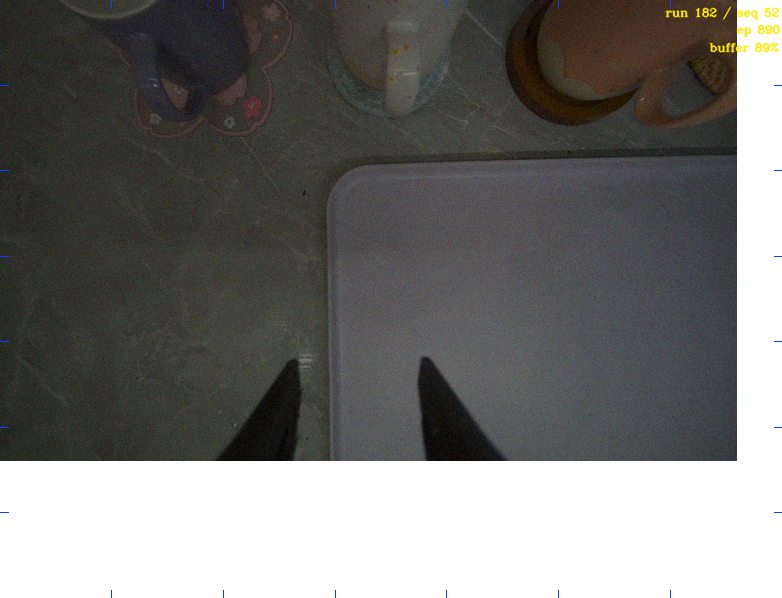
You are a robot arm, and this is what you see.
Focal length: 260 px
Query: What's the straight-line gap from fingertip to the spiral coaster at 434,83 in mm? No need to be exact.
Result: 215 millimeters
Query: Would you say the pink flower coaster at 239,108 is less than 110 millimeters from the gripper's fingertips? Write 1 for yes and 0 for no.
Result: 0
